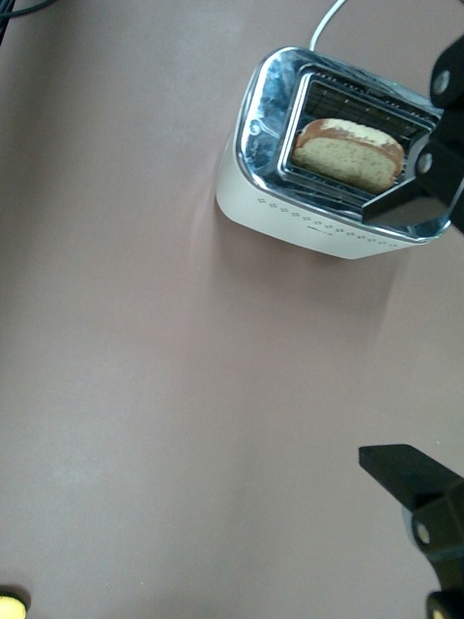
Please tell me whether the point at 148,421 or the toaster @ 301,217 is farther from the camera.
point at 148,421

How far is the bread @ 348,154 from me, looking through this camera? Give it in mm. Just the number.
350

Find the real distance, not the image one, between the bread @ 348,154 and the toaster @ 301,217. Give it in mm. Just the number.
79

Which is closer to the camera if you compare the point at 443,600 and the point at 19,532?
point at 443,600

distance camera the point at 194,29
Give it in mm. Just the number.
525

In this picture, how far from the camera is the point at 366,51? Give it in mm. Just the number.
567

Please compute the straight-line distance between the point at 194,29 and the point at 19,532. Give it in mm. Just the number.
732

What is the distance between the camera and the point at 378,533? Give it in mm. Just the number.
581

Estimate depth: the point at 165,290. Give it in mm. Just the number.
522

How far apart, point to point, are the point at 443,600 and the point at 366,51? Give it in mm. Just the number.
679

